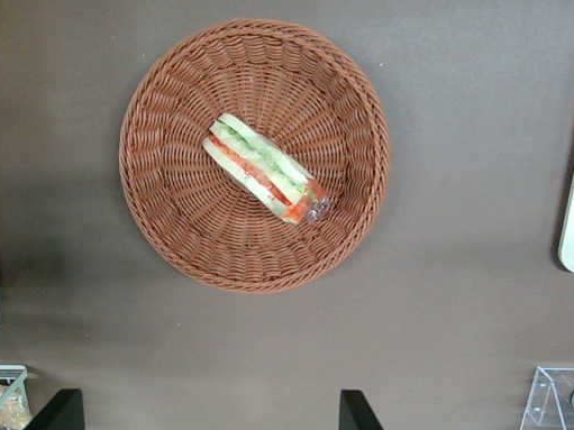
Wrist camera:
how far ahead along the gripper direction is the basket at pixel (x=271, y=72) 352 mm
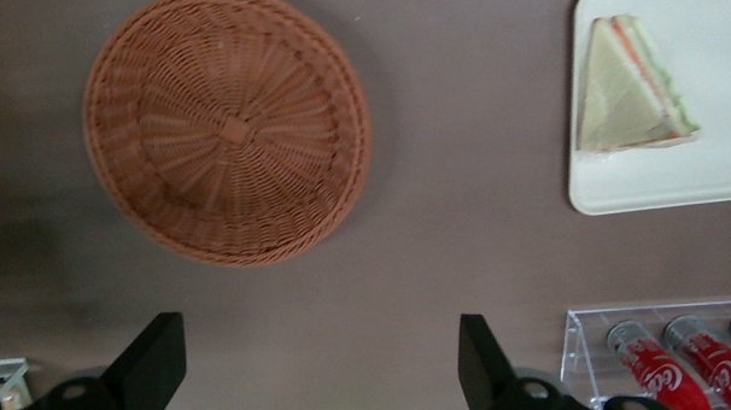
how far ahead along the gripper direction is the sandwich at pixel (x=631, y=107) 317 mm
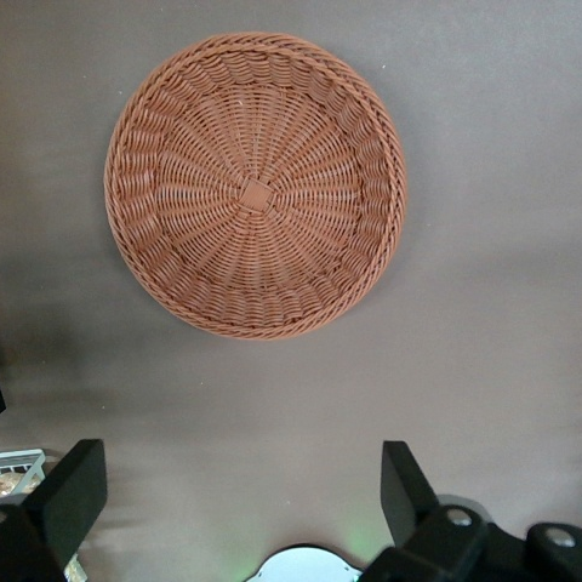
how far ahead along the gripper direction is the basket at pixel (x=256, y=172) 345 mm
